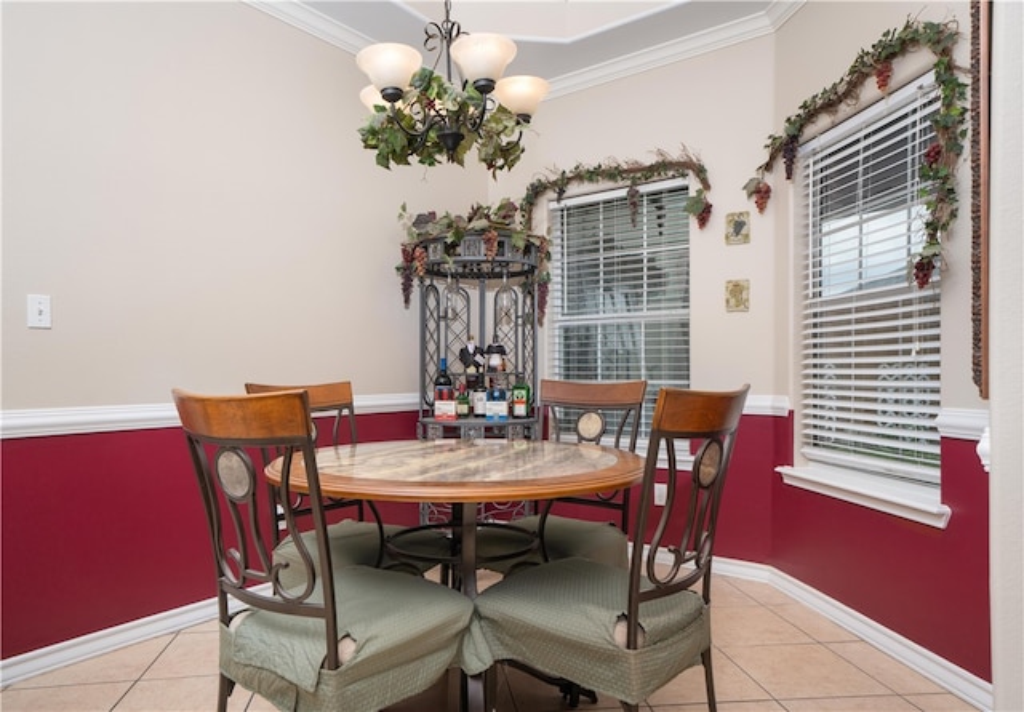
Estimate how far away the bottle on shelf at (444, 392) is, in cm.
326.8
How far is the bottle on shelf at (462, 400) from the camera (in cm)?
328.7
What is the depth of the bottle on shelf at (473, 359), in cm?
339.6
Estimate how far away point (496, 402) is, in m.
3.264
